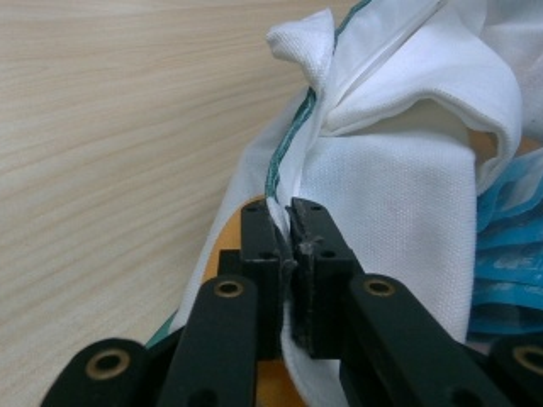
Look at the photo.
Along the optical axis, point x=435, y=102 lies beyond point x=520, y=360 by 3.7 inches.
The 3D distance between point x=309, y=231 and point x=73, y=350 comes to 4.4 inches.
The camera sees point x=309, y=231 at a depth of 3.6 inches.
